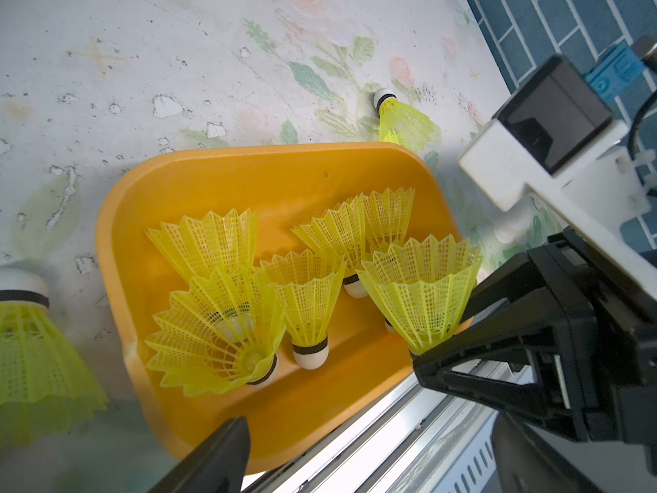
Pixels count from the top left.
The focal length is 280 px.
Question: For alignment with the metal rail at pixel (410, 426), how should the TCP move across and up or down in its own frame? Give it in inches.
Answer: To center the metal rail at pixel (410, 426) on the tool axis, the gripper moves 1.5 in right and 6.0 in down.

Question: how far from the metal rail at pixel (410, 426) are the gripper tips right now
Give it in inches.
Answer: Looks like 7.3 in.

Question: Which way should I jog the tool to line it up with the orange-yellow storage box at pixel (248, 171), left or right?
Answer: For the orange-yellow storage box at pixel (248, 171), it's left.

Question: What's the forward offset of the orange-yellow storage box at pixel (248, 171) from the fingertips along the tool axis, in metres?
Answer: 0.126 m forward.

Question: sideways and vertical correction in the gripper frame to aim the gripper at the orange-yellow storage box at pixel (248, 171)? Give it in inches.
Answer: The sideways and vertical offset from the gripper's axis to the orange-yellow storage box at pixel (248, 171) is 3.2 in left and 2.2 in up.

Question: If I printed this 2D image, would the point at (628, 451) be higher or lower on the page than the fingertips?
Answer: The point at (628, 451) is lower in the 2D image.

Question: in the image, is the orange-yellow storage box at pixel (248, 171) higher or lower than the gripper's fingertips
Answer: The orange-yellow storage box at pixel (248, 171) is higher in the image.

